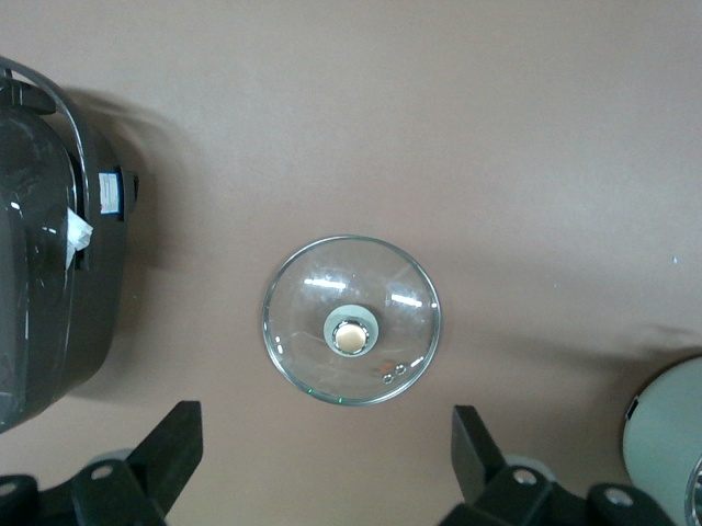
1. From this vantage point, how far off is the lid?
It's roughly 52.8 cm from the lens.
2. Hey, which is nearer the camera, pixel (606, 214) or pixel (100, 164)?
I'd say pixel (100, 164).
